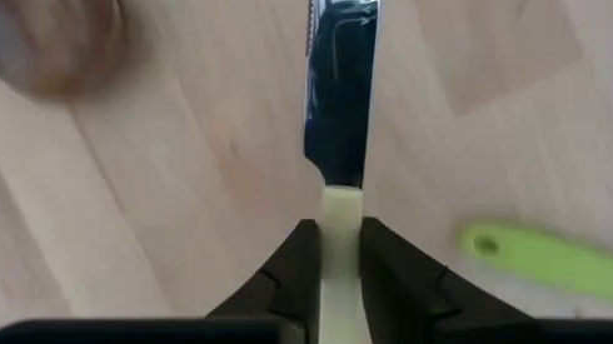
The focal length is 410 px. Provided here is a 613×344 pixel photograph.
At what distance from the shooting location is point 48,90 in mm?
165

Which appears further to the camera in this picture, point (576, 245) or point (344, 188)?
point (576, 245)

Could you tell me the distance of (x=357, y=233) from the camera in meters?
0.098

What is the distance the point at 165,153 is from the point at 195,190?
0.79 inches

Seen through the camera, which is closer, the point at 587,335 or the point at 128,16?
the point at 587,335

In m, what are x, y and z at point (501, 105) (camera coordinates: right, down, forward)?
(0.072, -0.025, 0.152)

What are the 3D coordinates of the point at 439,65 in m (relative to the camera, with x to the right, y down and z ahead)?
(0.050, -0.040, 0.152)

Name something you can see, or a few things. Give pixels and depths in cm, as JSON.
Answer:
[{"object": "knife", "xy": [342, 76], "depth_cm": 9.2}]

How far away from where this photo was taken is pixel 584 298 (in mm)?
158

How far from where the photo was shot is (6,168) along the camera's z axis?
0.581 feet

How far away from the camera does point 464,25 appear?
0.149 meters

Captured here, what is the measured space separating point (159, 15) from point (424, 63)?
4.17 inches

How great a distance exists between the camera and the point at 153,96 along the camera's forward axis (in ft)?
0.543

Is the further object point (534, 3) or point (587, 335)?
point (534, 3)

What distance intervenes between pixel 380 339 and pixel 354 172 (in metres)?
0.037

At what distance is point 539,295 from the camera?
16.0 centimetres

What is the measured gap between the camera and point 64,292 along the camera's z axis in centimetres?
18.2
